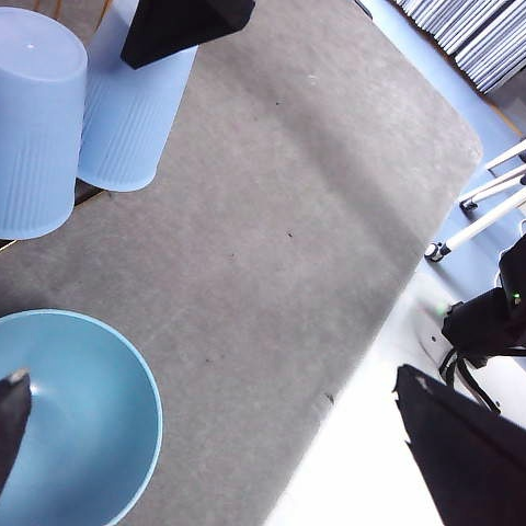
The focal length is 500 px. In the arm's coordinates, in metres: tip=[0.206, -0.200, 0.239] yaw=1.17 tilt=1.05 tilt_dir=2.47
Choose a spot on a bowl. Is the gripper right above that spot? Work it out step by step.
Bowl: pixel (82, 470)
Going straight down, the gripper lands at: (66, 514)
Offset right in the picture ≈ 0.007 m
Offset up in the picture ≈ 0.026 m
Picture right, in the arm's axes = (cos(yaw), sin(yaw)) = (cos(1.17), sin(1.17)) = (0.390, 0.921)
Picture up, in the arm's axes = (-sin(yaw), cos(yaw)) = (-0.921, 0.390)
Move = offset right × picture right + offset up × picture up = 0.007 × (0.390, 0.921) + 0.026 × (-0.921, 0.390) = (-0.021, 0.017) m
New position = tip + move = (0.206, -0.200) + (-0.021, 0.017) = (0.185, -0.183) m
Distance to move = √((-0.021)² + 0.017²) = 0.027 m
Lined up (within 0.02 m)? 0.027 ≥ 0.02, so no
